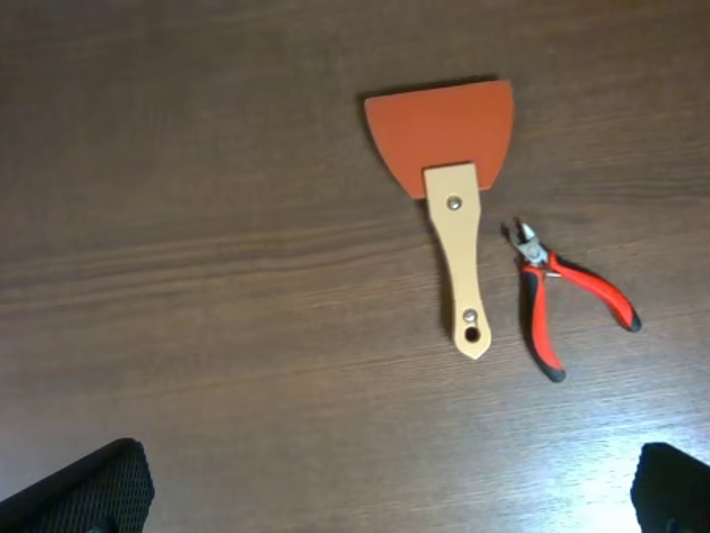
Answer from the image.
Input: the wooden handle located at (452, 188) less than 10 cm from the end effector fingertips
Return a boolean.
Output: false
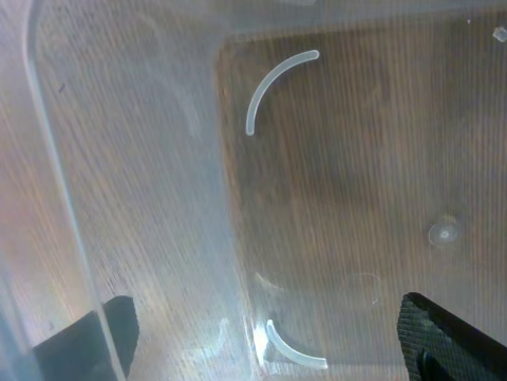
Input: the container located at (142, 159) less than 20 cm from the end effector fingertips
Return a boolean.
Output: true
